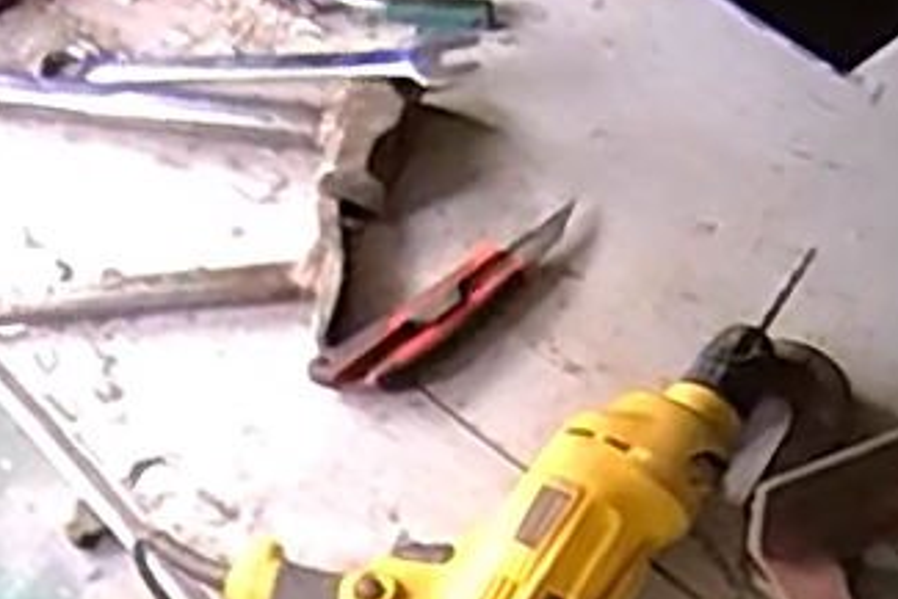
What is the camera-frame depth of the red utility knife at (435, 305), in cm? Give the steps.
Edge pixels: (316, 384), (574, 211)
Physical size across the line of sight: about 17.1 cm
Size in the image = sqrt((574 - 316)^2 + (384 - 211)^2) = 311 px
Focal length: about 1560 px
Depth = focal length * physical size / size in the image = 1560 * 17.1 / 311 = 85.8 cm
